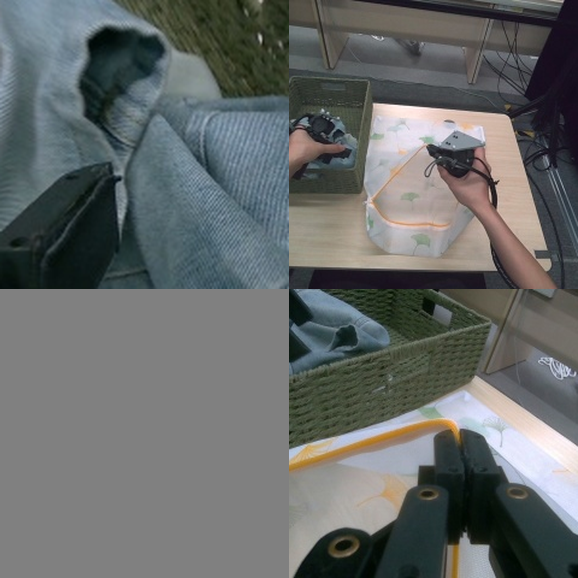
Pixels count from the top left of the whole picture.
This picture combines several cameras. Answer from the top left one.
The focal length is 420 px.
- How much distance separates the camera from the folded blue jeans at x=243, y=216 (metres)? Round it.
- Somewhere near 0.13 metres.
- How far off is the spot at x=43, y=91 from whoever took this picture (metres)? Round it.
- 0.16 metres, roughly.
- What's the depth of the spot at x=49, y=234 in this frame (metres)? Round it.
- The depth is 0.07 metres.
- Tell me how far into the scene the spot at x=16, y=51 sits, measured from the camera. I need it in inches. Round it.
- Close to 6 inches.
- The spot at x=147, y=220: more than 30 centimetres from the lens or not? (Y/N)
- N
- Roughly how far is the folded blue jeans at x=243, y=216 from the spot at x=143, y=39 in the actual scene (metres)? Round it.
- Looks like 0.09 metres.
